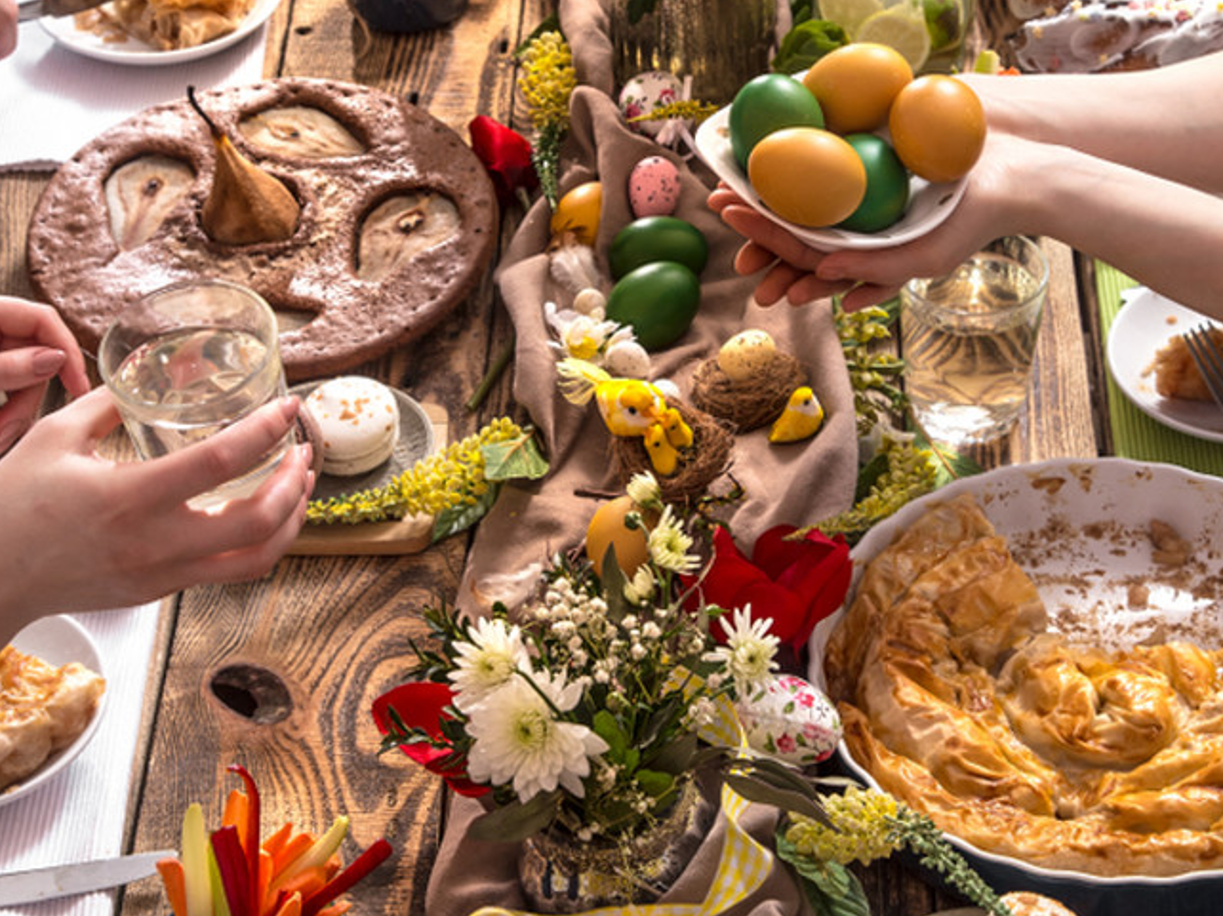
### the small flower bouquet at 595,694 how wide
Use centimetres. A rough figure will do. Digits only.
18

